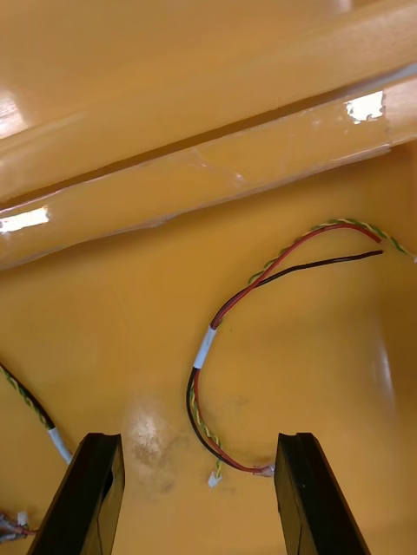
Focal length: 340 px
Question: Which object, the surface at (228, 237) or the surface at (394, 407), has more distance to the camera?
(A) the surface at (228, 237)
(B) the surface at (394, 407)
Answer: B

Question: Does the surface at (275, 541) or the surface at (157, 323) sit farther from the camera?
(A) the surface at (275, 541)
(B) the surface at (157, 323)
Answer: A

Question: If you measured from the camera, would the surface at (391, 105) or the surface at (286, 253) be closer?
(A) the surface at (286, 253)
(B) the surface at (391, 105)
Answer: B

Question: The surface at (275, 541) to the surface at (157, 323), how far?
(A) 1 inch
(B) 4 inches
(C) 2 inches
(D) 7 inches
Answer: D

Question: What's the 3D distance the surface at (303, 360) to the surface at (286, 253)?
(A) 1 inch
(B) 2 inches
Answer: B

Question: The surface at (391, 105) is how far from the surface at (228, 237)?
(A) 2 inches
(B) 3 inches
(C) 1 inch
(D) 6 inches
Answer: B

Question: Estimate the distance from the camera to the surface at (303, 360).
(A) 27 inches
(B) 14 inches
(C) 4 inches
(D) 7 inches
Answer: D

